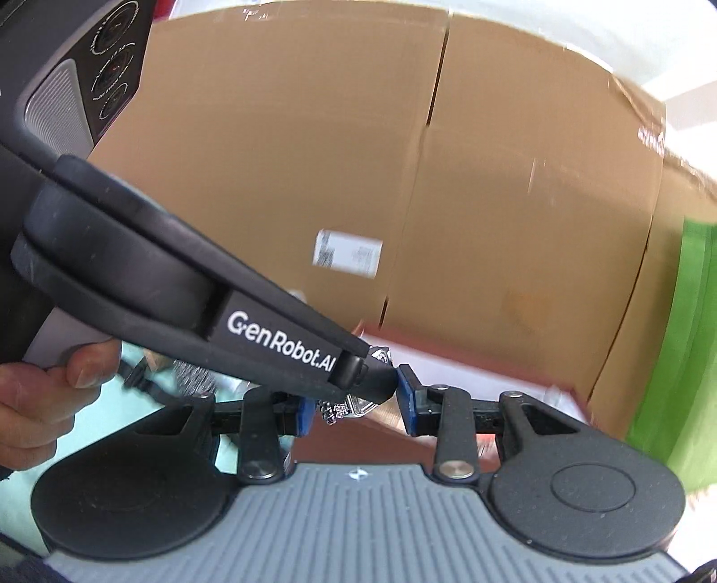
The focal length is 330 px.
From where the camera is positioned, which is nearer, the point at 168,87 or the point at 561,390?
the point at 561,390

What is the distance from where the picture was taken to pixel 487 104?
312mm

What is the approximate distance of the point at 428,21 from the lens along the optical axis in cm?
29.5

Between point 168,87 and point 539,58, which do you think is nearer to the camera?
point 539,58

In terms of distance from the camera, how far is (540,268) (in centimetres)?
35.2

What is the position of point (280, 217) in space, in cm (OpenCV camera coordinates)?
(-9.9, -9.7, 40.1)

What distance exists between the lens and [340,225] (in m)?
0.387

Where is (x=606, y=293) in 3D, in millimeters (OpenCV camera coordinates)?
(312, -2, 342)

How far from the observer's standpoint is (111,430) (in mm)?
225

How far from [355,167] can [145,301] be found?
35.1 cm

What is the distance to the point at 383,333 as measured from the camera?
0.383 m

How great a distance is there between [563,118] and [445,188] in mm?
174

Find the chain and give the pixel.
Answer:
(345, 406)

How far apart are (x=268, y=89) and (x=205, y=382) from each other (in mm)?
359

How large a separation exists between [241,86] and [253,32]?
0.087m

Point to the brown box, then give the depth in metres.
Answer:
(471, 359), 0.367 metres

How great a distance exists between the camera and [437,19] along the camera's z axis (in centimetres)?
29.2

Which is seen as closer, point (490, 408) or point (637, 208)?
point (490, 408)

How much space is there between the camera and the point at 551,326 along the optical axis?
1.206 feet
